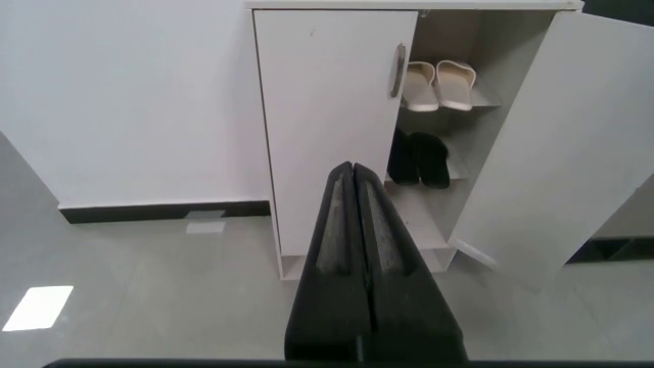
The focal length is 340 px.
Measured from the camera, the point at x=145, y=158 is 0.868 metres away.
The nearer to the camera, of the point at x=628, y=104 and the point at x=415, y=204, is the point at x=628, y=104.
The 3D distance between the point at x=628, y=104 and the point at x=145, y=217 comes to 1.176 metres.
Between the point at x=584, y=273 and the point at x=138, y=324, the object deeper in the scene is the point at x=584, y=273.
